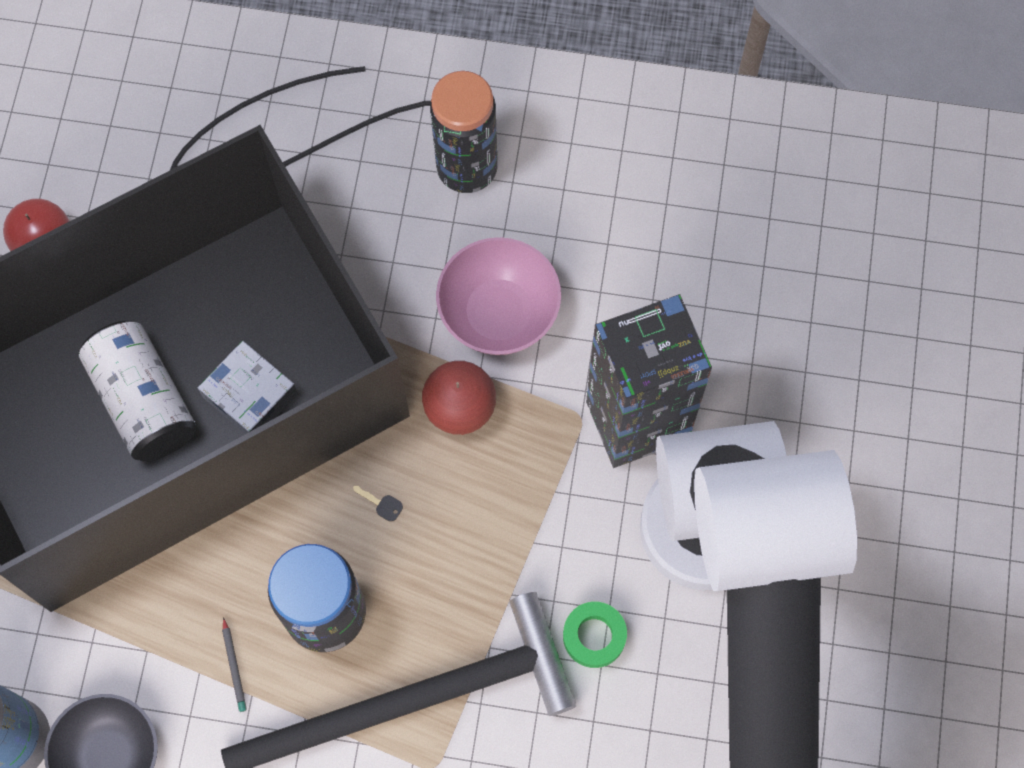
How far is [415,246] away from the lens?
5.658 feet

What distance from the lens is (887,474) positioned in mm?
1648

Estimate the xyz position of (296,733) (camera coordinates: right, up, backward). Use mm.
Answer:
(-192, -312, -1549)

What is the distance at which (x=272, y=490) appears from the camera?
1.640 meters

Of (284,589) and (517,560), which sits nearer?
(284,589)

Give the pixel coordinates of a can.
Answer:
(137,390)

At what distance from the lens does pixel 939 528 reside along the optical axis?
1.631 meters

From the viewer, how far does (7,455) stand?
1.652 m

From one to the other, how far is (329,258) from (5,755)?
0.512m

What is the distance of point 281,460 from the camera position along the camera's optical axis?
1.578 meters

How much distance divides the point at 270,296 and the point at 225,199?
108mm

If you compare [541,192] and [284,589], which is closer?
[284,589]

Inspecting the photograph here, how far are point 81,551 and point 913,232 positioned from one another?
857 mm

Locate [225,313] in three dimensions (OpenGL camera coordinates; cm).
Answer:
(-28.0, 6.9, -169.7)

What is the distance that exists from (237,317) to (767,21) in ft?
3.159

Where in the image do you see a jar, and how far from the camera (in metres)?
(464, 131), 1.615 metres

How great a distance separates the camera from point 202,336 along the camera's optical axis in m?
1.689

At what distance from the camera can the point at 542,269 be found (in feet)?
5.521

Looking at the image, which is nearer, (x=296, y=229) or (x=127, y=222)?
(x=127, y=222)
